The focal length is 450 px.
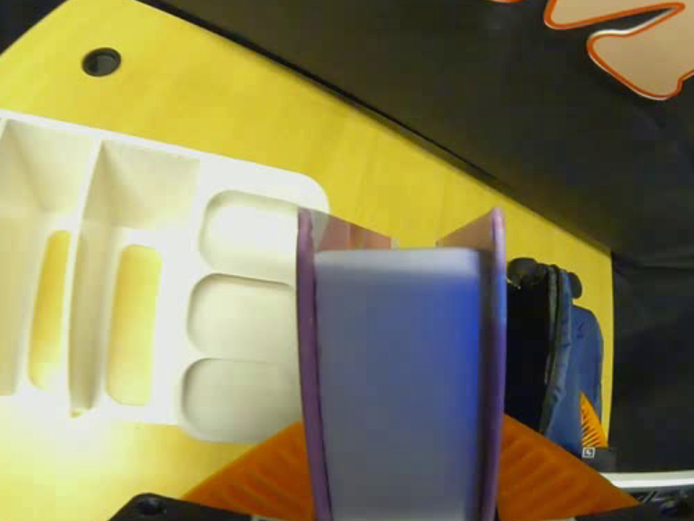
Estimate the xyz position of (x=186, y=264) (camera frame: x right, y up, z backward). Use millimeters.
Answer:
(-111, -5, -293)

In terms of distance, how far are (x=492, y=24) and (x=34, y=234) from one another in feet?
1.672

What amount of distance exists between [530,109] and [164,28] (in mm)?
504

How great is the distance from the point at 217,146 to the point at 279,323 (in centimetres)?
29.2

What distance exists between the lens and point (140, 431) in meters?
0.383

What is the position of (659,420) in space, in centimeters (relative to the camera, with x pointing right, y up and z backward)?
(64.8, -41.2, -72.1)

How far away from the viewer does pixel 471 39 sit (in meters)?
0.380

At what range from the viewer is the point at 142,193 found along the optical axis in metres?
0.361

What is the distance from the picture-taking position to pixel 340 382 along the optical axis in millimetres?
80

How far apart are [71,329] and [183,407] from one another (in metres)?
0.104

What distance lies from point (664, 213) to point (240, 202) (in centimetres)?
64.3

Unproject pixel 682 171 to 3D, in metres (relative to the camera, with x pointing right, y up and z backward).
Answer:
(0.444, 0.129, -0.457)

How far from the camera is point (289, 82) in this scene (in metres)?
0.572

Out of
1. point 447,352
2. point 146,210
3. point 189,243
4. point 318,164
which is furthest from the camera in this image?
point 318,164

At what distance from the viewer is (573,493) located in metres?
0.082

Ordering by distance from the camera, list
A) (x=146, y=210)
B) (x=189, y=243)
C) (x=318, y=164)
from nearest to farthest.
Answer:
(x=189, y=243) < (x=146, y=210) < (x=318, y=164)

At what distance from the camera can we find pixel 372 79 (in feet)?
1.703

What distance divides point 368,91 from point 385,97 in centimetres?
2.5

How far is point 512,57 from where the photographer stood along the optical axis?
15.08 inches

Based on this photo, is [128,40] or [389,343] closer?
[389,343]

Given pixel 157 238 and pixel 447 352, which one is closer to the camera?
pixel 447 352

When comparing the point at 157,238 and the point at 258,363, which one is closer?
the point at 258,363

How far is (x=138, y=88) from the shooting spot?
470 mm
